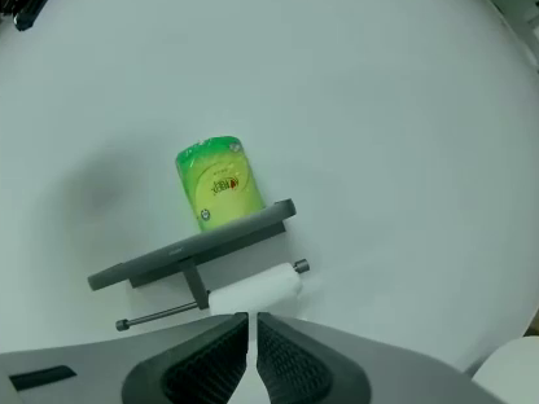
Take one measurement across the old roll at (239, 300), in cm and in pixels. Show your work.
Physical size ≈ 11.8 cm
Endpoints: (207, 314), (300, 276)
Size in pixels = √((300 - 207)² + (314 - 276)²) = 100 px
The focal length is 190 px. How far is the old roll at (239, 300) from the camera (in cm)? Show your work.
Depth = focal length · physical size / size in pixels = 190 · 11.8 / 100 = 22.4 cm
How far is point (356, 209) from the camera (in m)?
0.315
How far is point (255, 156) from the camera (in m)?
0.311
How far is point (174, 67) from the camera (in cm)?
31.0
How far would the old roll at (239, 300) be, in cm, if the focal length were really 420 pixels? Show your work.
Depth = focal length · physical size / size in pixels = 420 · 11.8 / 100 = 49.6 cm
